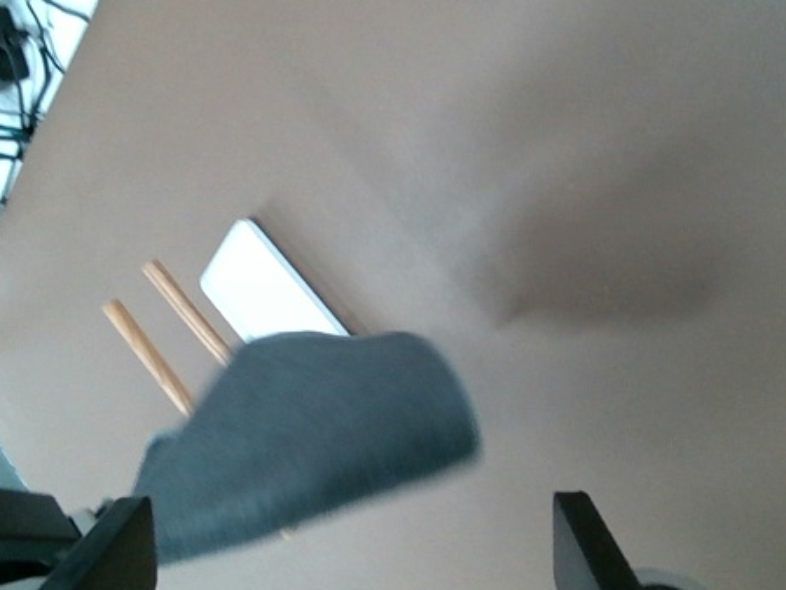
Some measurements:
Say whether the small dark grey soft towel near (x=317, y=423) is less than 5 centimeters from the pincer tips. No.
